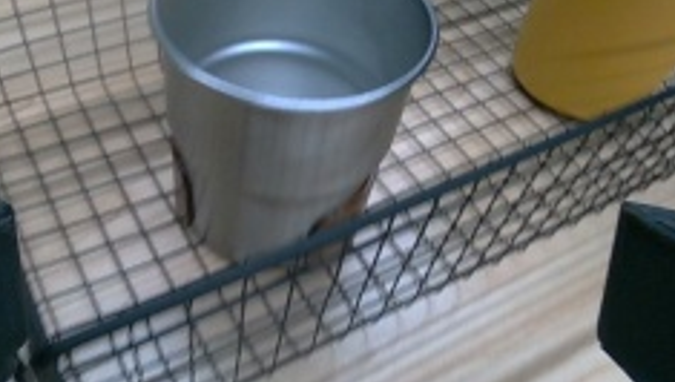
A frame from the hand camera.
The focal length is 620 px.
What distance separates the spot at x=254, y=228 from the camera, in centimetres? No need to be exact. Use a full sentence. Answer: From where the picture was taken, the spot at x=254, y=228 is about 19 centimetres away.
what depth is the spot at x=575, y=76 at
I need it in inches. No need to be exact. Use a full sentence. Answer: From the lens, the spot at x=575, y=76 is about 11 inches away.
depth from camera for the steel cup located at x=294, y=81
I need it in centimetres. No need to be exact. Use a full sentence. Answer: The steel cup located at x=294, y=81 has a depth from the camera of 22 centimetres.
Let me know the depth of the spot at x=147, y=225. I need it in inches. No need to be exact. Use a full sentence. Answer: The camera sees the spot at x=147, y=225 at a depth of 8 inches.
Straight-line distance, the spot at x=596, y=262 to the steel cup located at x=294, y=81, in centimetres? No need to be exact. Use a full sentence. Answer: Going straight from the spot at x=596, y=262 to the steel cup located at x=294, y=81 covers 13 centimetres.
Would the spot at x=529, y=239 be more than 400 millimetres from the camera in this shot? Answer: no
